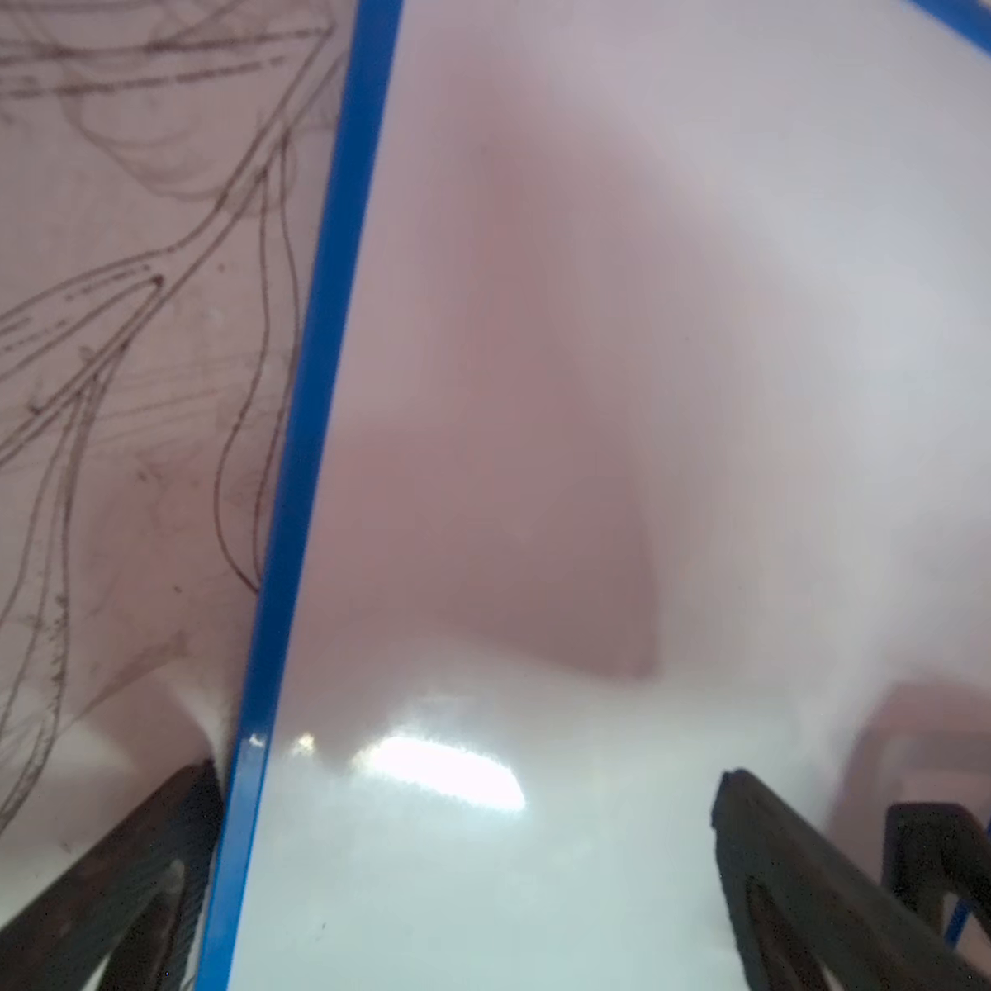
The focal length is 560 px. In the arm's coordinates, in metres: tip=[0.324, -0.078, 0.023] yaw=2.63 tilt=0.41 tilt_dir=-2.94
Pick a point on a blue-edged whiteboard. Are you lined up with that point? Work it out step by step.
Blue-edged whiteboard: pixel (766, 283)
Where the gripper would land: (448, 751)
Offset right in the picture ≈ 0.062 m
Offset up in the picture ≈ 0.082 m
Picture right, in the arm's axes = (cos(yaw), sin(yaw)) = (cos(2.63), sin(2.63)) = (-0.872, 0.490)
Picture up, in the arm's axes = (-sin(yaw), cos(yaw)) = (-0.490, -0.872)
Move = offset right × picture right + offset up × picture up = 0.062 × (-0.872, 0.490) + 0.082 × (-0.490, -0.872) = (-0.094, -0.041) m
Target = tip + move = (0.324, -0.078) + (-0.094, -0.041) = (0.230, -0.119) m
Distance to move = √((-0.094)² + (-0.041)²) = 0.103 m
Lined up (within 0.02 m)? 0.103 ≥ 0.02, so no
